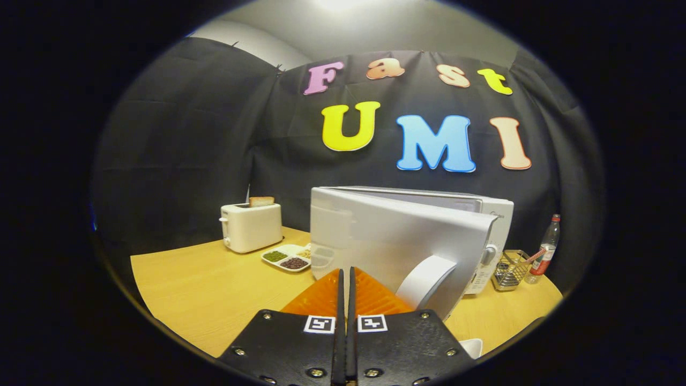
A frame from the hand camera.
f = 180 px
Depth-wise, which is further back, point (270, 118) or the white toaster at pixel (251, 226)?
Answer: point (270, 118)
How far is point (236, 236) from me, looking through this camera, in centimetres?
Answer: about 44.8 cm
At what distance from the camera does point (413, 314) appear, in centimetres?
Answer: about 6.6 cm
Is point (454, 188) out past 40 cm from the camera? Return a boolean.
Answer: true
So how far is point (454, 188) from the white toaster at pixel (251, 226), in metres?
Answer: about 0.761 m
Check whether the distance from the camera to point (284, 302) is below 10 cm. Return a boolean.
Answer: false
